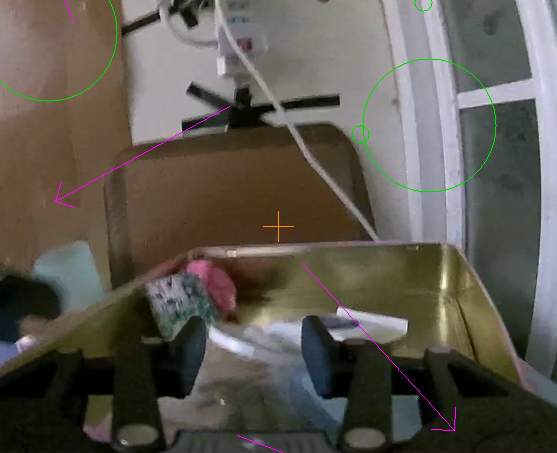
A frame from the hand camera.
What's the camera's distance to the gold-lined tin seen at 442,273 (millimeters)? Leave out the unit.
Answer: 373
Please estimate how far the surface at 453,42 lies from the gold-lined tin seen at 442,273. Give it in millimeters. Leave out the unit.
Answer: 339
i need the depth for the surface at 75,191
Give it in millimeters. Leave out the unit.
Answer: 503
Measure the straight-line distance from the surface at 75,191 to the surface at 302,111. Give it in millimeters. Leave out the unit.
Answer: 353
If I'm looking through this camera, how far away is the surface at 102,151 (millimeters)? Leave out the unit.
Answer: 501
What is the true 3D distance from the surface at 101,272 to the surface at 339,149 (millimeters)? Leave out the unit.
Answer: 388
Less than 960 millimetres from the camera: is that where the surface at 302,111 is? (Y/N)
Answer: Y
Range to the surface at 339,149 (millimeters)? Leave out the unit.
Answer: 533
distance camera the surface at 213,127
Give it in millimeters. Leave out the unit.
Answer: 523
